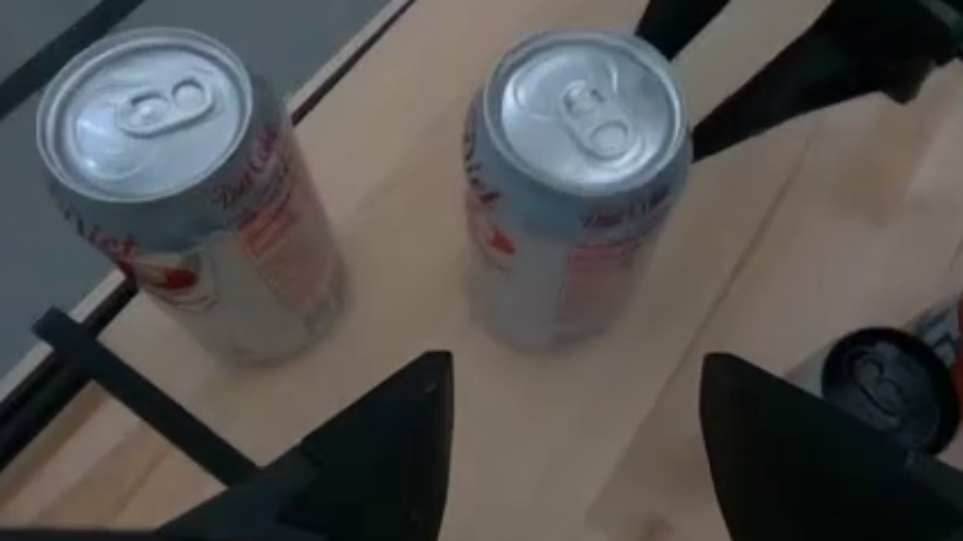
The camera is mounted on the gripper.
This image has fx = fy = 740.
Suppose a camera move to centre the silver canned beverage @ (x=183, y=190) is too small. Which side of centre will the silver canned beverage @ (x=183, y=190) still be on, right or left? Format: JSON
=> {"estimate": "left"}
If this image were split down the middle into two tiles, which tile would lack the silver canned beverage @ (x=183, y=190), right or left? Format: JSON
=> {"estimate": "right"}
